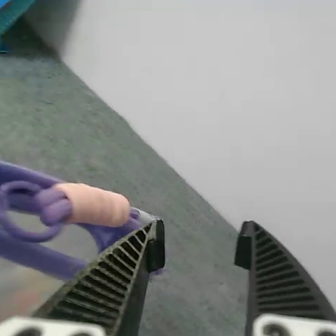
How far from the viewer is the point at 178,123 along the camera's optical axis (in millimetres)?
504

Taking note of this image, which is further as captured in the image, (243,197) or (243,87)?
(243,197)

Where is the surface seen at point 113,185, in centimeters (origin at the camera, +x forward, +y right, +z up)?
(44.4, -7.6, -2.5)

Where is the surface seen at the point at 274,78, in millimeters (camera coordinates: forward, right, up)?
(400, 138, 116)

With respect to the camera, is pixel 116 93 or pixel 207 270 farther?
pixel 116 93

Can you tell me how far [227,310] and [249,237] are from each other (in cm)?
31.8

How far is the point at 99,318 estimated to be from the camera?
76 millimetres

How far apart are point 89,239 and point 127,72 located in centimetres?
28.9

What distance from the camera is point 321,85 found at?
1.222ft

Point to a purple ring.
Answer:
(22, 199)

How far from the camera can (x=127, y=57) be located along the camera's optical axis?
1.699 ft

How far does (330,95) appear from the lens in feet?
1.22

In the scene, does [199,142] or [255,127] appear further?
[199,142]

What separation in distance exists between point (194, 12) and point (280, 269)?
0.41 metres

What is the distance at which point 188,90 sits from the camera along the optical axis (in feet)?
1.56

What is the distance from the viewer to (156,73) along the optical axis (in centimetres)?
49.8

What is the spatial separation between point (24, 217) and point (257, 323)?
328 mm

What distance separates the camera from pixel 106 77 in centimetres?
55.6
